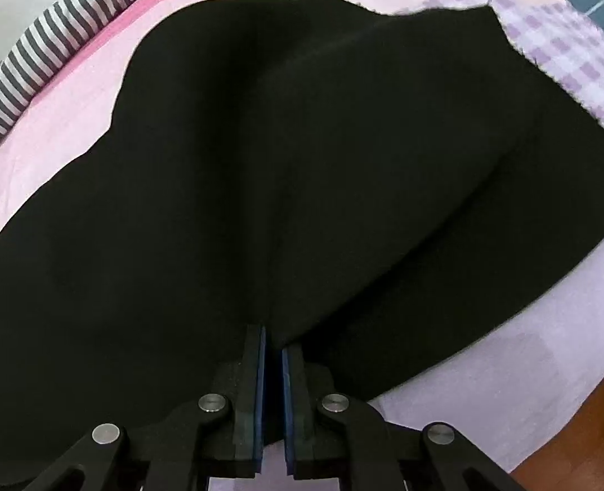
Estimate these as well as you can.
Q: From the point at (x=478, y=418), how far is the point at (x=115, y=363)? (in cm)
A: Approx. 15.0 cm.
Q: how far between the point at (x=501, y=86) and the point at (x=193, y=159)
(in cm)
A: Approx. 14.6 cm.
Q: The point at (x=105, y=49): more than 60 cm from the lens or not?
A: No.
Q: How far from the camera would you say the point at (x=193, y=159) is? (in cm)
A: Approx. 13.7 cm.
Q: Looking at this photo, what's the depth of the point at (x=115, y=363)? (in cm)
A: Approx. 12.9 cm.
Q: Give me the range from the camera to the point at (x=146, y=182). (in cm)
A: Approx. 14.1 cm.
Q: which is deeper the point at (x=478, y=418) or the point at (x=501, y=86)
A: The point at (x=501, y=86).
